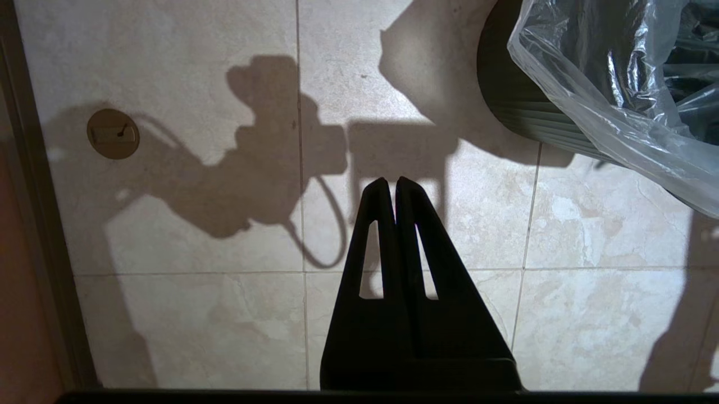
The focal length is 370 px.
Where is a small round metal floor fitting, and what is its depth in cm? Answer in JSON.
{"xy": [113, 133], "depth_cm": 43.4}
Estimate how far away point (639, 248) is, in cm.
50.8
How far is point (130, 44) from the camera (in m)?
0.41
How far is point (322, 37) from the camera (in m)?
0.42
